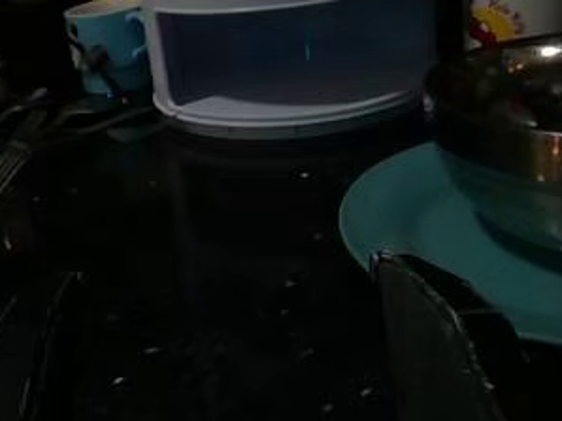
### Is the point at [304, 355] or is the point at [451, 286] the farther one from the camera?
point at [304, 355]

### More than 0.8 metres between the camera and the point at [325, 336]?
Nope.

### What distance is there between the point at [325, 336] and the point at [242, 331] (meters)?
0.038

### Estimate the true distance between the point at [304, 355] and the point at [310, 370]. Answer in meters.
0.011

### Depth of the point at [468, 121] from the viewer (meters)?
0.336

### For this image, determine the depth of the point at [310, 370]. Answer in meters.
0.327

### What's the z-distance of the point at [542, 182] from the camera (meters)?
0.320

